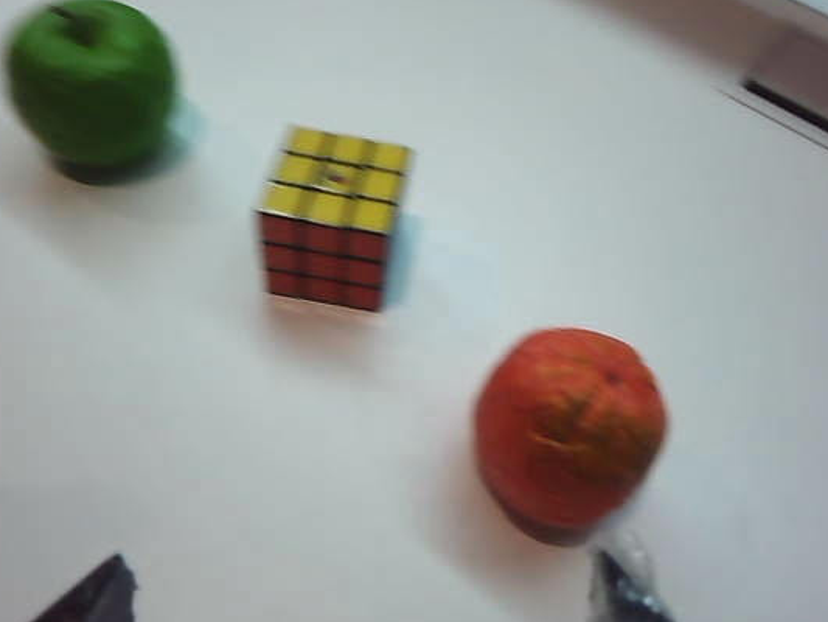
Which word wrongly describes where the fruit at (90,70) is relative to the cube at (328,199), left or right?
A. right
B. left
A
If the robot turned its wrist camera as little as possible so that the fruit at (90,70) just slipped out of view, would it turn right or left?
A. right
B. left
A
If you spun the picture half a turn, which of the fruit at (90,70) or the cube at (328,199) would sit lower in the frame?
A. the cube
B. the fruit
B
